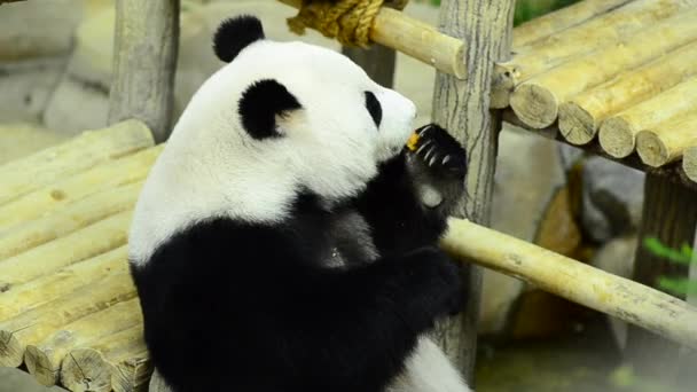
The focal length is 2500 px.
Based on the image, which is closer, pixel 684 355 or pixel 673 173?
pixel 673 173

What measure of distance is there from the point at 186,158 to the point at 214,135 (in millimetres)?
92

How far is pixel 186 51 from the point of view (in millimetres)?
11808

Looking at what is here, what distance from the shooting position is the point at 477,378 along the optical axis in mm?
10070

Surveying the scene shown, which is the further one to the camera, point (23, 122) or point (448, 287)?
point (23, 122)

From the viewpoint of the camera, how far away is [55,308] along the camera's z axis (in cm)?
645

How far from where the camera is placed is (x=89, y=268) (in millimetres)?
6863

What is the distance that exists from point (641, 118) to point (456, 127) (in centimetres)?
83

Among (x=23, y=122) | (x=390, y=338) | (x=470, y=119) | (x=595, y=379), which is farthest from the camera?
(x=23, y=122)

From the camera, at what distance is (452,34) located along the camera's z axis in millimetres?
6943

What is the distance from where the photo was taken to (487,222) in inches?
291

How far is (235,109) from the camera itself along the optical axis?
18.2ft

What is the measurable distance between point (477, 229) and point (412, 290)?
4.28 ft

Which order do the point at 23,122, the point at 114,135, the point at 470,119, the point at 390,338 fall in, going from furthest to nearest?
the point at 23,122 > the point at 114,135 > the point at 470,119 > the point at 390,338

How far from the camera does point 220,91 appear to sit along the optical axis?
5.67 metres

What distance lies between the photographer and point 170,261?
5.47 m

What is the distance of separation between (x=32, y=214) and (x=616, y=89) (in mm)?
1894

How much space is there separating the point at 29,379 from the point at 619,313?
404 centimetres

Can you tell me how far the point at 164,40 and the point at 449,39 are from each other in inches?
73.9

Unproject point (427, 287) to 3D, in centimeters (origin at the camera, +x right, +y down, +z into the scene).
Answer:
(18, 21, 562)

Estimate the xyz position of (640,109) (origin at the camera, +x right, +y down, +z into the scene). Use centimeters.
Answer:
(76, -22, 648)

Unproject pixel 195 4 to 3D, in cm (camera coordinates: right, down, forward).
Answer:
(-81, -102, 1326)

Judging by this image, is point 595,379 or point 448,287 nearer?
point 448,287
